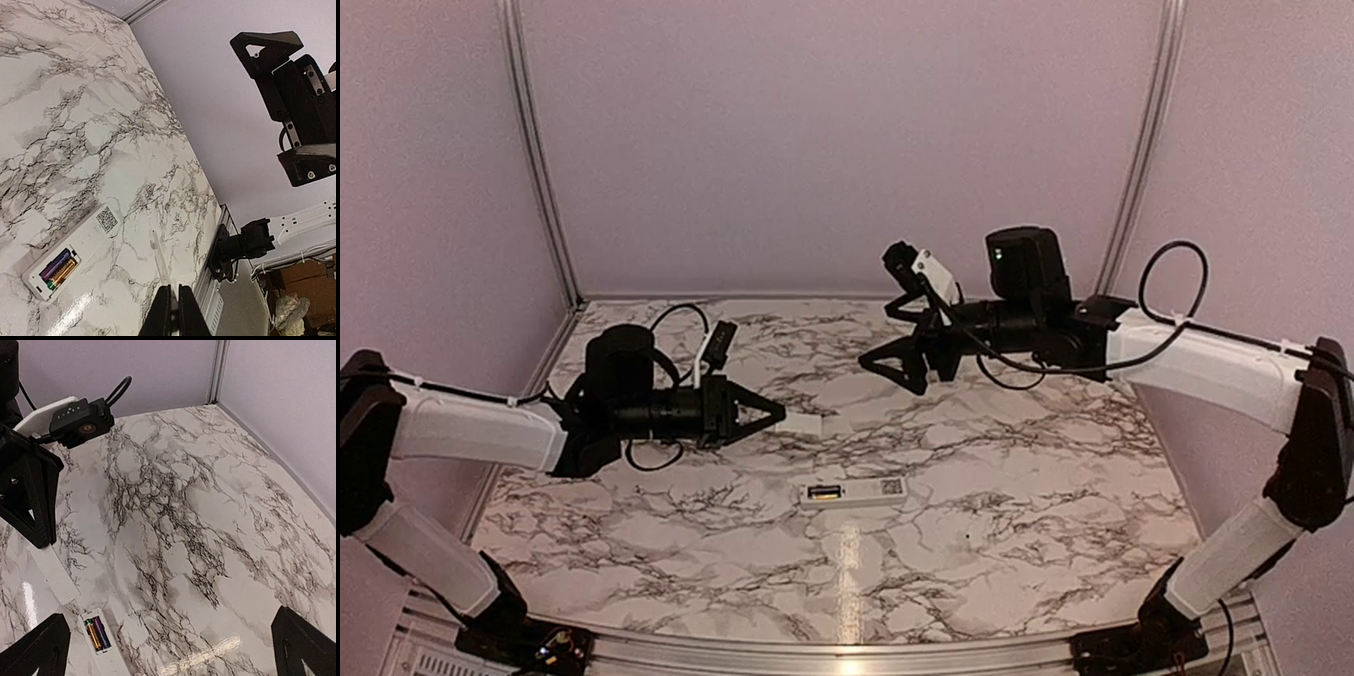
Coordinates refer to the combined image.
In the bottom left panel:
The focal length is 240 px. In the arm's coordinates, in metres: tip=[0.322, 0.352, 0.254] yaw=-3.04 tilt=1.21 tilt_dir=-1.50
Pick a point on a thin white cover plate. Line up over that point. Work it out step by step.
Thin white cover plate: pixel (53, 574)
Going straight down, the gripper lands at: (158, 667)
Gap right in the image ~ -0.092 m
Gap up in the image ~ 0.055 m
Image right, in the arm's axes = (cos(yaw), sin(yaw)) = (cos(-3.04), sin(-3.04)) = (-0.995, -0.101)
Image up, in the arm's axes = (-sin(yaw), cos(yaw)) = (0.101, -0.995)
Move = gap right * image right + gap up * image up = -0.092 * (-0.995, -0.101) + 0.055 * (0.101, -0.995) = (0.097, -0.045) m
Goal = tip + move = (0.322, 0.352) + (0.097, -0.045) = (0.419, 0.307) m
Distance to move = sqrt(0.097**2 + (-0.045)**2) = 0.107 m
Already lined up (within 0.02 m)? 0.107 >= 0.02, so no
